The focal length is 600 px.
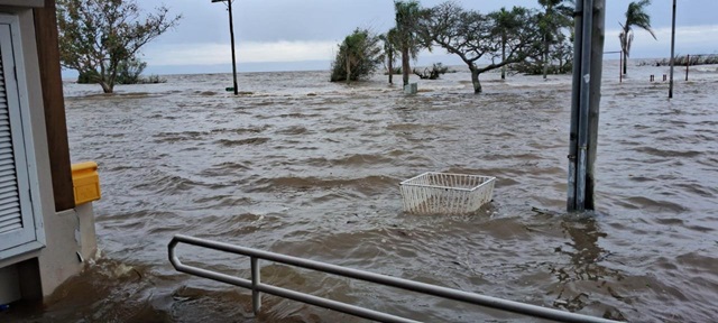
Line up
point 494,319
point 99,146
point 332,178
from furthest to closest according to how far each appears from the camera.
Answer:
point 99,146 → point 332,178 → point 494,319

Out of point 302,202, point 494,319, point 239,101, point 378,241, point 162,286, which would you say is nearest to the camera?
point 494,319

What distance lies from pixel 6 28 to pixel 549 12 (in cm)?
3777

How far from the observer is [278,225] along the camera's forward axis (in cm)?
779

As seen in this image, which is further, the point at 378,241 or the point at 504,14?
the point at 504,14

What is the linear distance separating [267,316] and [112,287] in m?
1.71

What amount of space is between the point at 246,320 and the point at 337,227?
3.01 metres

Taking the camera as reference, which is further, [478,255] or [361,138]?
[361,138]

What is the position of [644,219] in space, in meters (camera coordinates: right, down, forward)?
(3.66, 0.74, 7.72)

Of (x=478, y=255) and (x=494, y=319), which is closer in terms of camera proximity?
(x=494, y=319)

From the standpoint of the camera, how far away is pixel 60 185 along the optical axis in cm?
505

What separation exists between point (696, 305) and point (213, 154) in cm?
1113

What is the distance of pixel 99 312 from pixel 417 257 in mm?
3113

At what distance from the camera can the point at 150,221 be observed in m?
8.26

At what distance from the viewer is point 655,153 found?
12953mm

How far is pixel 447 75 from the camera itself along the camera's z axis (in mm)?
62000

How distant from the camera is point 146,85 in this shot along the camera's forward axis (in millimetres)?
56062

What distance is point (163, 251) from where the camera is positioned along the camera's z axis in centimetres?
678

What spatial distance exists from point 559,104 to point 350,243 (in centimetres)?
2033

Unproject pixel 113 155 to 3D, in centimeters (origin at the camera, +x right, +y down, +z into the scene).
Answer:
(-595, -15, 1462)

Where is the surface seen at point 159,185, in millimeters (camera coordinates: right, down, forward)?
(-3555, 431, 10758)

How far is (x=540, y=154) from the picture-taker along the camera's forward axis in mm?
13023

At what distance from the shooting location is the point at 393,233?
717cm
